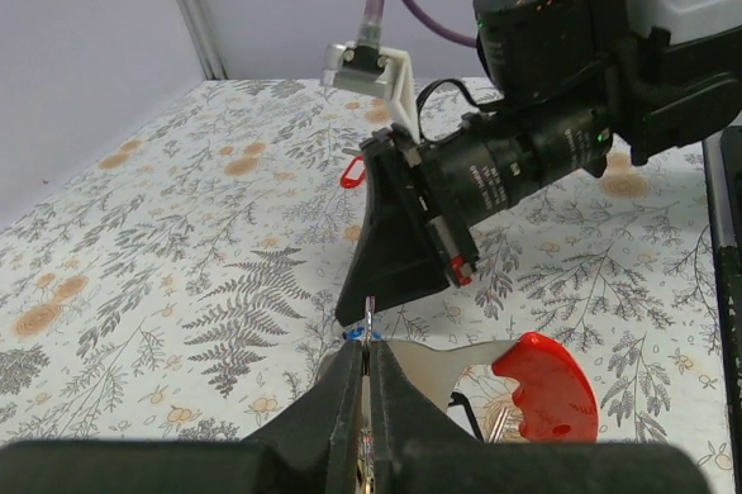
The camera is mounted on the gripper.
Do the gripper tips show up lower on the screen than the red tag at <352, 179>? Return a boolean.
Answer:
True
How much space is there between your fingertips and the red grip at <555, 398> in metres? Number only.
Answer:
0.069
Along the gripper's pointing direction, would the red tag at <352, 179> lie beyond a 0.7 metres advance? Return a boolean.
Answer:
False
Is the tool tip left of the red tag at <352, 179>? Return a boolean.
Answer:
False
